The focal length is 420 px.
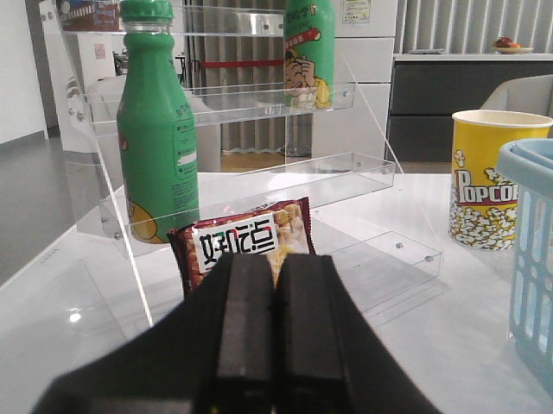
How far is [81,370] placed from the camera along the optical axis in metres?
0.065

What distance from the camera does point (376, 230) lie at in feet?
2.149

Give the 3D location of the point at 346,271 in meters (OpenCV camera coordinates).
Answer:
(0.086, 0.105, 0.533)

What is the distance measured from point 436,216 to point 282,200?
38.9cm

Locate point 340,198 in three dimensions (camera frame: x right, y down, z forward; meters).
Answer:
(0.075, 0.013, 0.497)

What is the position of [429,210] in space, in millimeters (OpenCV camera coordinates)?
(260, 39, 726)

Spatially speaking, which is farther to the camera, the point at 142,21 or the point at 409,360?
the point at 409,360

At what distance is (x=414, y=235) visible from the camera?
63.7cm

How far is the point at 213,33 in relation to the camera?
1.711 ft

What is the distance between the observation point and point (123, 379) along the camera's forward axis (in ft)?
0.209

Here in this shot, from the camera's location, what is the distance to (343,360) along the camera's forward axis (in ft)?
0.243

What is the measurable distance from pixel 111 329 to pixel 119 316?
2.3cm

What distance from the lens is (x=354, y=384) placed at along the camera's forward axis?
0.069 metres

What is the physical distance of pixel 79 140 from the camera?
1.434ft

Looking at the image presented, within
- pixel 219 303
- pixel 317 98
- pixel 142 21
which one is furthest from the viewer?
pixel 317 98

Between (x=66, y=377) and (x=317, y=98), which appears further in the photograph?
(x=317, y=98)

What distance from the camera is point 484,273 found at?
0.527 metres

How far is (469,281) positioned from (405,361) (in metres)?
0.177

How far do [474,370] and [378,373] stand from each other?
1.182ft

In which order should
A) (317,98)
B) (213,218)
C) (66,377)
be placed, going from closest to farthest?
(66,377)
(213,218)
(317,98)

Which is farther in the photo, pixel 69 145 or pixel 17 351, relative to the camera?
pixel 69 145

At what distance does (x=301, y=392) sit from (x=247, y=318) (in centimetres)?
2.0

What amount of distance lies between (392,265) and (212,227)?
28.7 cm
